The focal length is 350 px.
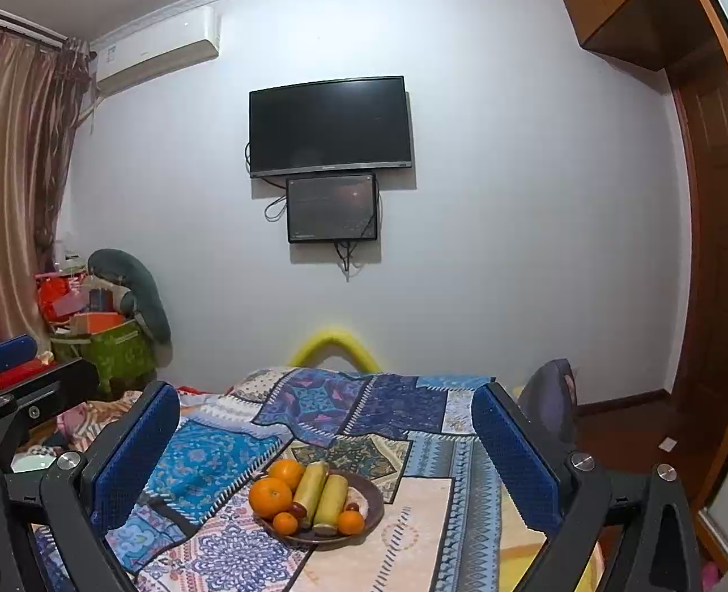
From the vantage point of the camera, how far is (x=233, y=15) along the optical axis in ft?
4.502

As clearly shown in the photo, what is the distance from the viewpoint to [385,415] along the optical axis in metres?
0.747

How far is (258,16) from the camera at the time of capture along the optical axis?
1.372 meters

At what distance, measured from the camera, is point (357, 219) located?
1452 mm

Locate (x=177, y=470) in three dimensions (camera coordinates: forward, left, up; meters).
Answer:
(0.488, 0.312, -0.305)

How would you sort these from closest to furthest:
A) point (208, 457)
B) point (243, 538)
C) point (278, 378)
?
1. point (243, 538)
2. point (208, 457)
3. point (278, 378)

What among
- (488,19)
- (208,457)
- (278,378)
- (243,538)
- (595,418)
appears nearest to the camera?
(243,538)

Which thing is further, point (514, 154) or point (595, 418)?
point (595, 418)

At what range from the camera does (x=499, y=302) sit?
154.2 cm

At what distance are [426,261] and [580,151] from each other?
0.998 meters

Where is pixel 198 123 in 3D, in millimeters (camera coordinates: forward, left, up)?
(1497, 830, 889)

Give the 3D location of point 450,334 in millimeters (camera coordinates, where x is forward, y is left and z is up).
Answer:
(1583, -402, -175)

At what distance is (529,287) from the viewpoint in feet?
4.986

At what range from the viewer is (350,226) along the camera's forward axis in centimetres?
145.9

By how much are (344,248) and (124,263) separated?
1.121m

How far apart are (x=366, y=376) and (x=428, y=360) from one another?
0.755 meters

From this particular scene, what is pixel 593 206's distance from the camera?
1.435m

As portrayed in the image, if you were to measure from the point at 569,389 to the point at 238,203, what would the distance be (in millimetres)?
1781

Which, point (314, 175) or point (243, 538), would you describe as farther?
point (314, 175)

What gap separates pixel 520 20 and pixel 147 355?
2.697 metres

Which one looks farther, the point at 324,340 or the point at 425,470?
the point at 324,340

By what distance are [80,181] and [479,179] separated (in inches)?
90.24

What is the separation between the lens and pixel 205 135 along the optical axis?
4.938 feet
